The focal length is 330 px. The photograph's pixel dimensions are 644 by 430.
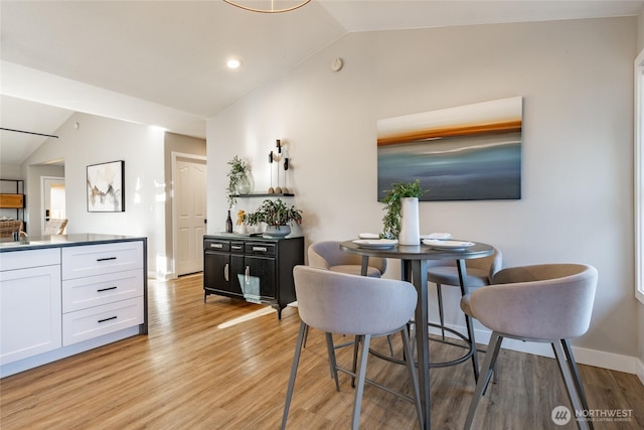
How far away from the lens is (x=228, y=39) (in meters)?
3.25

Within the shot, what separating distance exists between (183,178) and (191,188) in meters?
0.22

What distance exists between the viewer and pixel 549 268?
190 centimetres

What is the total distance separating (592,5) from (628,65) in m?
0.48

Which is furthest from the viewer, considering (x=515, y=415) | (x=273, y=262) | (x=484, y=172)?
(x=273, y=262)

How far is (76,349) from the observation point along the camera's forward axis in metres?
2.61

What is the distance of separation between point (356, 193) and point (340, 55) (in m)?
1.48

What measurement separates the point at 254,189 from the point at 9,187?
7893 mm

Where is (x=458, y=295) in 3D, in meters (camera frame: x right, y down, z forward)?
(1.20, 0.71, 2.95)

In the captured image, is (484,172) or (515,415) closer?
(515,415)

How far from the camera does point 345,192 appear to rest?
3525mm

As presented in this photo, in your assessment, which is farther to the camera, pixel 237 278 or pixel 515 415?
pixel 237 278

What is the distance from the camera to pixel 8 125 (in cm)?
667

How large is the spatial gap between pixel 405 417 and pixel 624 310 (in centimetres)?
182

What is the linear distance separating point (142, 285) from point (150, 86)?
222cm

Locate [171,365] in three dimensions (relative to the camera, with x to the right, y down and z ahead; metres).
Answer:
(-1.09, 1.09, 2.42)

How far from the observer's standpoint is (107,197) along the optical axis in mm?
6266

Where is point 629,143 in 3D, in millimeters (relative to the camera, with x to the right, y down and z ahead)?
(2122, -493, 2303)

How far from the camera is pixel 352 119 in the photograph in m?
3.47

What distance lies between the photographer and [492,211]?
9.07ft

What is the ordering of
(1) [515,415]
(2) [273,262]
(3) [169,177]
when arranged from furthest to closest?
(3) [169,177] → (2) [273,262] → (1) [515,415]

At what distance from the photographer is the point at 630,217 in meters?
2.31

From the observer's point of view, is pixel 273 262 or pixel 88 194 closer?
pixel 273 262
